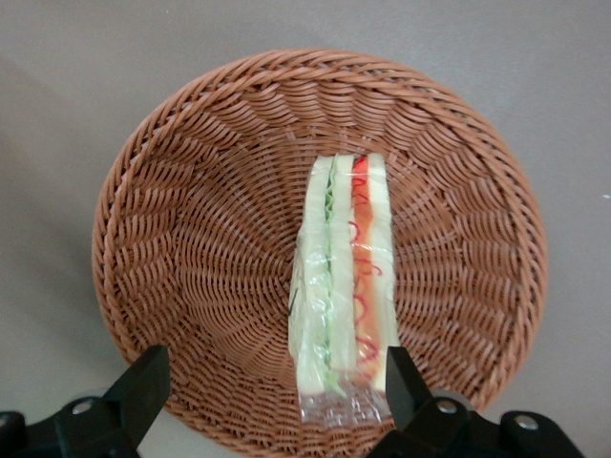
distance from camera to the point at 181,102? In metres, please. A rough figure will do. 0.21m.
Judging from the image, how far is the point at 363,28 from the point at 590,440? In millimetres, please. 376mm.
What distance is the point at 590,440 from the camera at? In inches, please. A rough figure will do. 12in.
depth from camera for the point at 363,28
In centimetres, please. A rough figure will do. 24cm.
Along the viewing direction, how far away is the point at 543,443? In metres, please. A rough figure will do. 0.09m.
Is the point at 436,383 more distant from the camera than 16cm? Yes.
